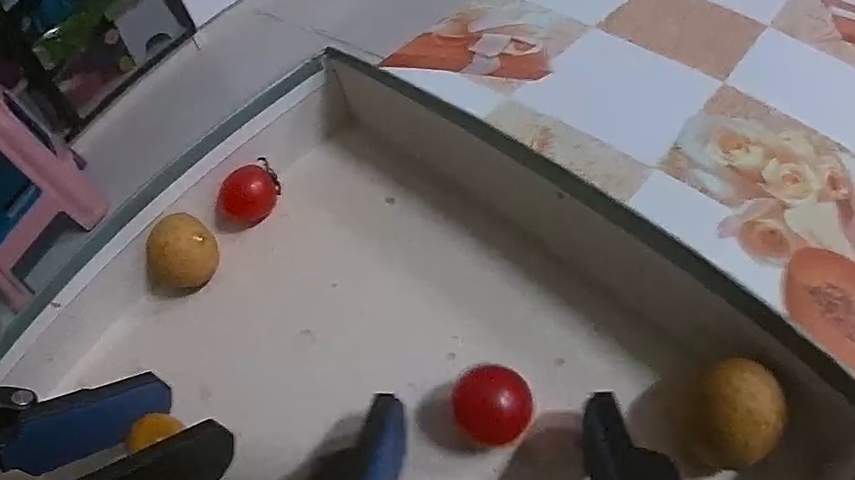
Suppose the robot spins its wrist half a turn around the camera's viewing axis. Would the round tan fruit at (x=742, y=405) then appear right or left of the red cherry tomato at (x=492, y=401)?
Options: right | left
left
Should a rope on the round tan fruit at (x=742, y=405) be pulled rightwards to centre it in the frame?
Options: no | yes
no
